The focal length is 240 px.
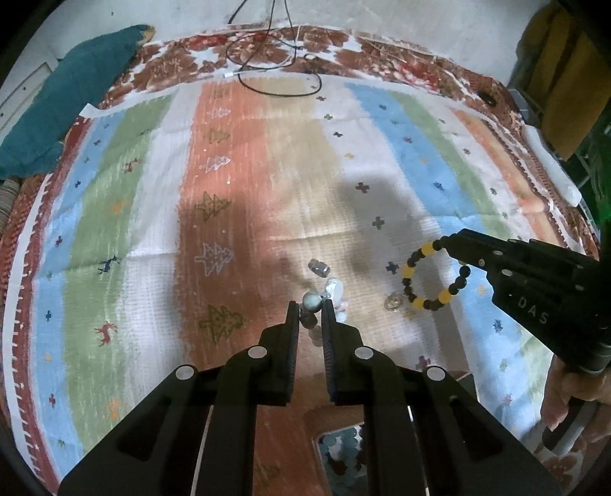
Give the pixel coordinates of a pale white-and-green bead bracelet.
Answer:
(331, 290)

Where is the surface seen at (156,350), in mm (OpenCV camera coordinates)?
(-143, 93, 171)

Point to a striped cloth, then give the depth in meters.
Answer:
[267, 172], 0.284 meters

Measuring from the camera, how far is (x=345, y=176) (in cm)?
29.9

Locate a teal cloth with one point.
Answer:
[73, 111]

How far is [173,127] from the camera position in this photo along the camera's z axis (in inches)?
11.85

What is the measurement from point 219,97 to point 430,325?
0.494m

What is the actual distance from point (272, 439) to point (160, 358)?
0.407ft

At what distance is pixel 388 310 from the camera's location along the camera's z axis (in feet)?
0.752

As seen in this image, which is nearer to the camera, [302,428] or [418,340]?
[302,428]

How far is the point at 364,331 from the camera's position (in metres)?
0.217

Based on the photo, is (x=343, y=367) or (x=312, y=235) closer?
(x=343, y=367)

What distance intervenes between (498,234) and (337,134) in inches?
12.69

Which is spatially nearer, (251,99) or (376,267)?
(376,267)

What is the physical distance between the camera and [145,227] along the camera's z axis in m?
0.223

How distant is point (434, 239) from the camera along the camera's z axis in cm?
27.0

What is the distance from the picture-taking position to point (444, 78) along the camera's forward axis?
1.863 ft

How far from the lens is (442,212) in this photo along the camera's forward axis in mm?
297

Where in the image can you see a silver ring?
(319, 266)

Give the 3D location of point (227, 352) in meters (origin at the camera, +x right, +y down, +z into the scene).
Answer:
(-0.072, 0.088, 0.184)

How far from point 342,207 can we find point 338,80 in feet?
1.274
